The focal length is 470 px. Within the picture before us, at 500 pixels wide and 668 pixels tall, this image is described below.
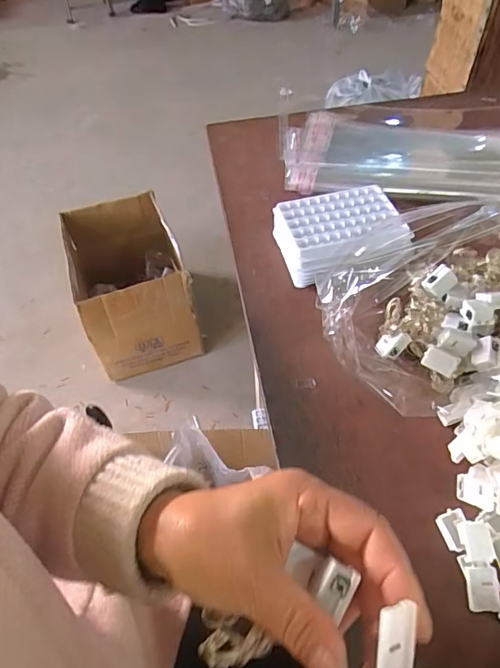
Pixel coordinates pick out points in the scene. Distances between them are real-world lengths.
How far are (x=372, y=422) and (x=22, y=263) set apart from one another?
5.009ft

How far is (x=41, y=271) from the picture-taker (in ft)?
5.10

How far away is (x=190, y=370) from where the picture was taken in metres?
1.32

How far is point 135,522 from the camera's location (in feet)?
0.80

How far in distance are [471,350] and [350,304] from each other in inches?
4.72

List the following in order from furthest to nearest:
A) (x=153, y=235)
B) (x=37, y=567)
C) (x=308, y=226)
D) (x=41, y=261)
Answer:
(x=41, y=261) > (x=153, y=235) > (x=308, y=226) > (x=37, y=567)

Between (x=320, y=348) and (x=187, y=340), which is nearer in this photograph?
(x=320, y=348)

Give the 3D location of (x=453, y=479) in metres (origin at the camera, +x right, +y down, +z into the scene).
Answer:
(0.158, 0.112, 0.363)

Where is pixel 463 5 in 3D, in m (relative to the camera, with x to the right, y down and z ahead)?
(0.549, -0.843, 1.203)

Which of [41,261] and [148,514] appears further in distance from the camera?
[41,261]

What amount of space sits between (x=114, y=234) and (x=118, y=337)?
37.1 cm

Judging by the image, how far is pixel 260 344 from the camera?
45.1 cm

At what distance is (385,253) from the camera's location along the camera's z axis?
0.48 m

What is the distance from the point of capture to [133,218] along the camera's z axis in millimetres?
1367

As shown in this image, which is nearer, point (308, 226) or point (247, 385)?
point (308, 226)

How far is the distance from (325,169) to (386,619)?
51.3 centimetres

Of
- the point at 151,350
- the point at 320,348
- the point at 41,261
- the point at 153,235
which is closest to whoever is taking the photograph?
the point at 320,348

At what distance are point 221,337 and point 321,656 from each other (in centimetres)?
121.7

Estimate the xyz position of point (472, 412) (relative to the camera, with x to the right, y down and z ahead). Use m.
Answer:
(0.177, 0.062, 0.372)

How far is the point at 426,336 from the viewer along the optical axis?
1.358ft

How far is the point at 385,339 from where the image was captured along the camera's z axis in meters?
0.42

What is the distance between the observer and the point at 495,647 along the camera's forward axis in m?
0.30

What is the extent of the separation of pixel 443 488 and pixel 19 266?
159.5cm
